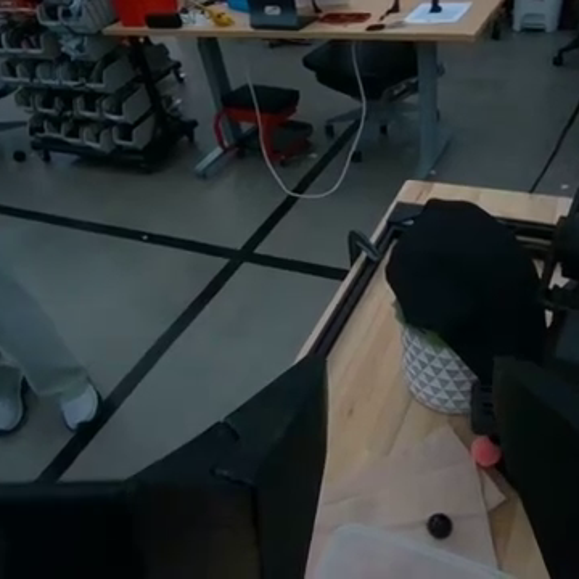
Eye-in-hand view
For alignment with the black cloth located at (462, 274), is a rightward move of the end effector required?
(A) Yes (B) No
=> A
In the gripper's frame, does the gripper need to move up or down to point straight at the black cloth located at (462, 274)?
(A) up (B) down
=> B
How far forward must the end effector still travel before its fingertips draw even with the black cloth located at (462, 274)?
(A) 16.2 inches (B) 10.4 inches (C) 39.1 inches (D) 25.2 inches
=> A
